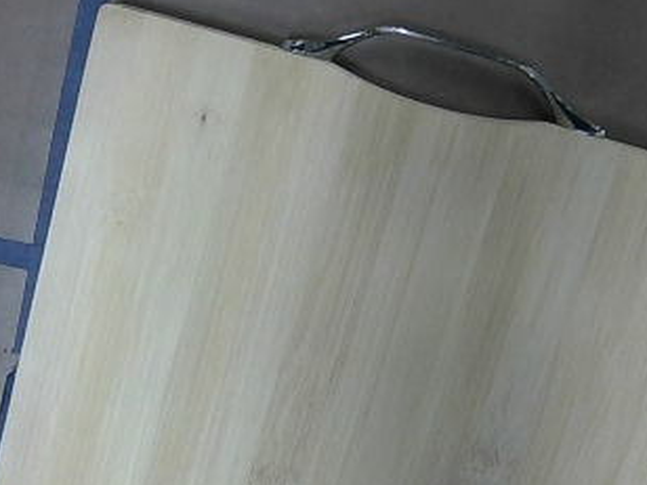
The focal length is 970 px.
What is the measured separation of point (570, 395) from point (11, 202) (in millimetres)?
215

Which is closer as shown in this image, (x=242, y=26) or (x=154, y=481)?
(x=242, y=26)

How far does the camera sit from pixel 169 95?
335mm

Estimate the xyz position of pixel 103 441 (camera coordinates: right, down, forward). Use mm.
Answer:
(-80, 73, 361)

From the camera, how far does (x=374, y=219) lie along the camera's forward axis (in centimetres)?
34.3

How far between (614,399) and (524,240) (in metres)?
0.070

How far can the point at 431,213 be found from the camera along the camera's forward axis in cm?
34.2

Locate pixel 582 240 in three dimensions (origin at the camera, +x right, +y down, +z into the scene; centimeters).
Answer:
(9.2, -0.1, 34.4)

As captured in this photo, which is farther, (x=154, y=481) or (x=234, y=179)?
(x=154, y=481)

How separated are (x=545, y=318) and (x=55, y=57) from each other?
19.7cm

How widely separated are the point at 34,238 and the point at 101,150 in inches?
1.84

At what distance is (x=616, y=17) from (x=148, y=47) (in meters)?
0.164

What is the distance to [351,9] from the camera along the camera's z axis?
34.0cm

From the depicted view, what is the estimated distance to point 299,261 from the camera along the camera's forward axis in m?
0.346

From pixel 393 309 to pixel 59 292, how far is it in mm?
119

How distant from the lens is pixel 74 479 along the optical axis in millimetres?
365

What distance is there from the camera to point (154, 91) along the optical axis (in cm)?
33.4

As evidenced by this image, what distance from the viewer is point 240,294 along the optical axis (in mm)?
348

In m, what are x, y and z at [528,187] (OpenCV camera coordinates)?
(0.072, -0.019, 0.340)

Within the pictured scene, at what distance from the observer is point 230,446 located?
36.1cm
